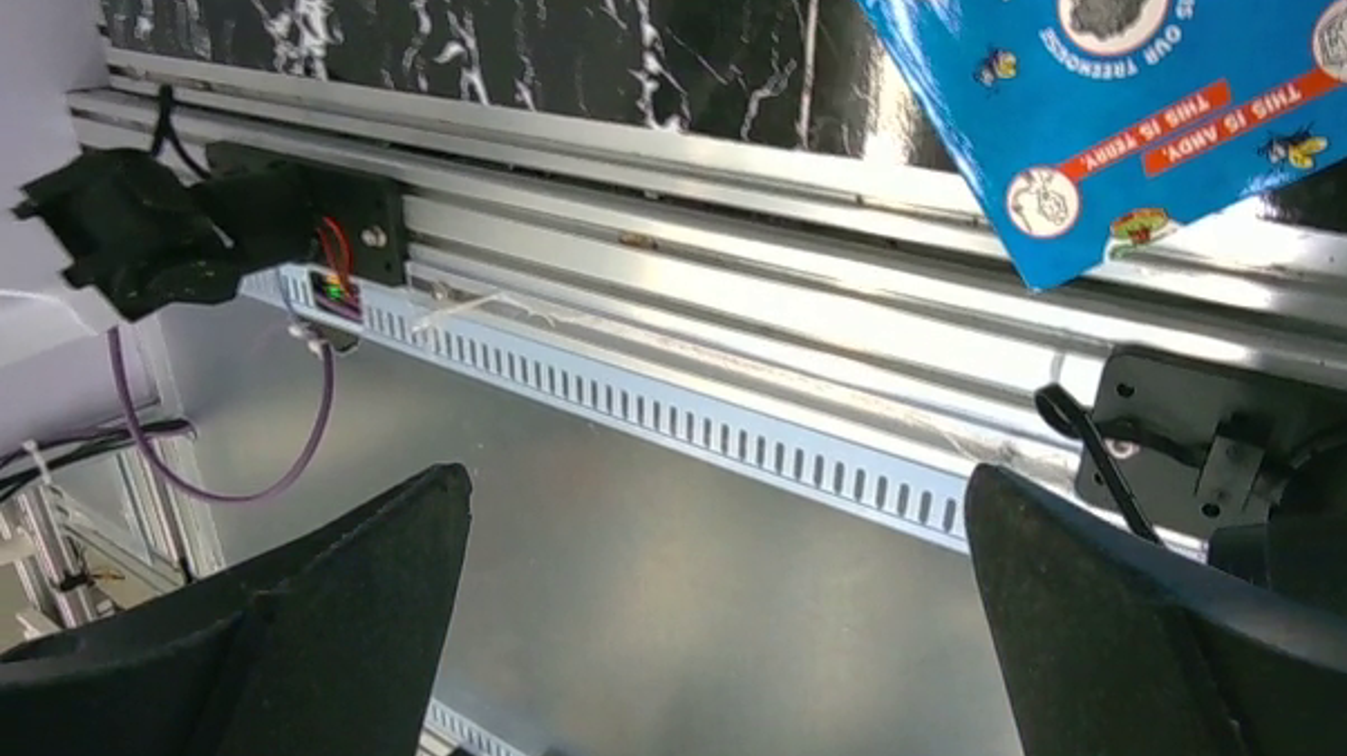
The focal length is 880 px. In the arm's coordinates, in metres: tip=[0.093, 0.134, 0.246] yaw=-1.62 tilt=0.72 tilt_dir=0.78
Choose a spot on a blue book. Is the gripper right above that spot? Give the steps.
Blue book: pixel (1146, 23)
Spot straight below the gripper: (1018, 241)
Gap right in the picture ≈ 0.029 m
Gap up in the picture ≈ 0.067 m
Picture right, in the arm's axes = (cos(yaw), sin(yaw)) = (cos(-1.62), sin(-1.62)) = (-0.049, -0.999)
Picture up, in the arm's axes = (-sin(yaw), cos(yaw)) = (0.999, -0.049)
Move = gap right × picture right + gap up × picture up = 0.029 × (-0.049, -0.999) + 0.067 × (0.999, -0.049) = (0.066, -0.032) m
New position = tip + move = (0.093, 0.134) + (0.066, -0.032) = (0.159, 0.102) m
Distance to move = √(0.066² + (-0.032)²) = 0.073 m
Lined up (within 0.02 m)? 0.073 ≥ 0.02, so no
